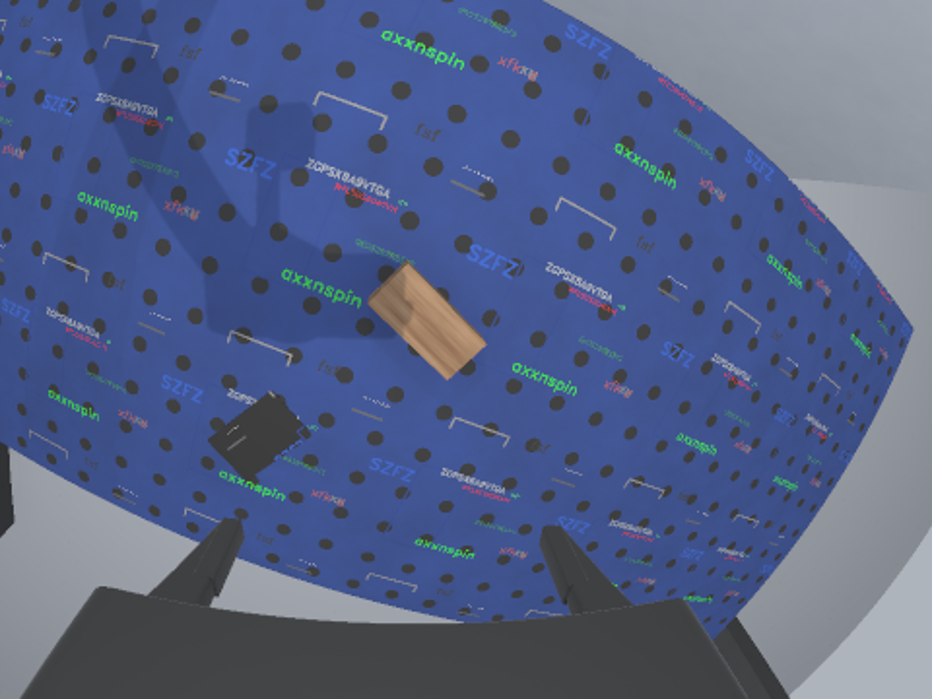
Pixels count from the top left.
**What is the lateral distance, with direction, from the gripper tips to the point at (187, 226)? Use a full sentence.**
The left/right displacement of the point at (187, 226) relative to the tool tip is 16.7 centimeters left.

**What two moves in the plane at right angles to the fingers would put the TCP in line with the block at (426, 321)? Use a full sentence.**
To point right at the block at (426, 321), I need to shift 2.3 centimeters right and 1.9 centimeters up.

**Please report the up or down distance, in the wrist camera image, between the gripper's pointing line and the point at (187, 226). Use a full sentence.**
In the gripper frame, the vertical correction needed to align with the point at (187, 226) is 9.6 centimeters up.

